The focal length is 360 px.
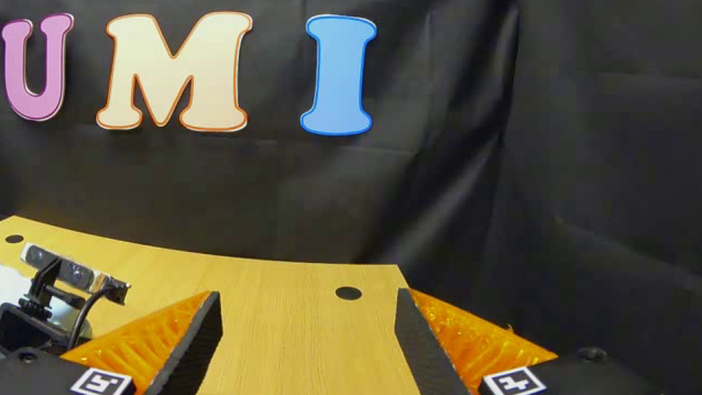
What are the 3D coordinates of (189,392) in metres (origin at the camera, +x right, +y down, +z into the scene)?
(-0.051, 0.079, 0.094)

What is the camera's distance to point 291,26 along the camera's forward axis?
0.724 m

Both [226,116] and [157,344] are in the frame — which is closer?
[157,344]

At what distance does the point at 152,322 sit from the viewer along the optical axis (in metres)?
0.109

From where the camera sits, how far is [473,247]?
1.017 meters

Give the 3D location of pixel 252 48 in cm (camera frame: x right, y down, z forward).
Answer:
(-22.5, -38.7, 72.2)

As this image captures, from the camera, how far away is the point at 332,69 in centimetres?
77.2

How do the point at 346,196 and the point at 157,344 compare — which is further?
the point at 346,196

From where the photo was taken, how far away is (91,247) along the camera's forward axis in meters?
0.705

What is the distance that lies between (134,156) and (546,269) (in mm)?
1062

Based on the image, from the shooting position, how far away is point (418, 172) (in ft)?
2.923

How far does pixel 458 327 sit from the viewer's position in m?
0.121

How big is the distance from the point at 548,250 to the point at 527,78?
1.661ft

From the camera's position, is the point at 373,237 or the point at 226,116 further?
the point at 373,237

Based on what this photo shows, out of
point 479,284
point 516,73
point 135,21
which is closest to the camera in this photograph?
point 135,21

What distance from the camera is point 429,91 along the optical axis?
0.822m

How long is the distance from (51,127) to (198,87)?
1.443 feet

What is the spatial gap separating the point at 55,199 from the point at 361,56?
931 millimetres

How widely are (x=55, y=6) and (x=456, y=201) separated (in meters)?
1.273

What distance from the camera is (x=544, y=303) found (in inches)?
29.95

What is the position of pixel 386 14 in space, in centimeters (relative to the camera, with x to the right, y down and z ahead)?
(10.0, -50.1, 75.2)

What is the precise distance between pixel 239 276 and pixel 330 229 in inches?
10.71

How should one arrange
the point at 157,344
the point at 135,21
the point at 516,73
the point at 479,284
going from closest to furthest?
the point at 157,344 < the point at 135,21 < the point at 516,73 < the point at 479,284
